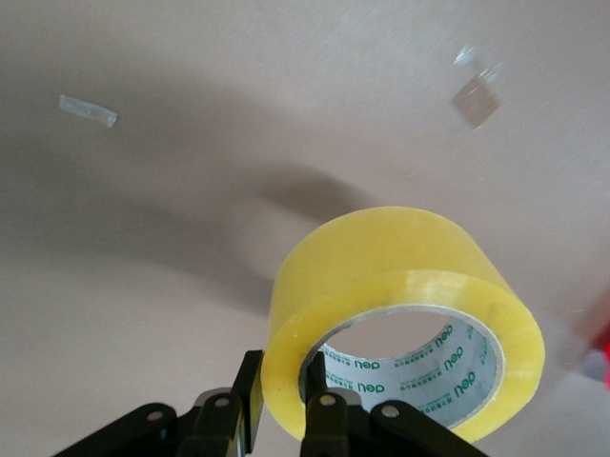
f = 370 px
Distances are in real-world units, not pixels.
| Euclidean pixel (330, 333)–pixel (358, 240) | 35 millimetres |
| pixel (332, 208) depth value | 273 millimetres |
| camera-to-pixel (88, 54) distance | 208 millimetres |
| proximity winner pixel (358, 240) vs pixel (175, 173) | pixel (358, 240) |
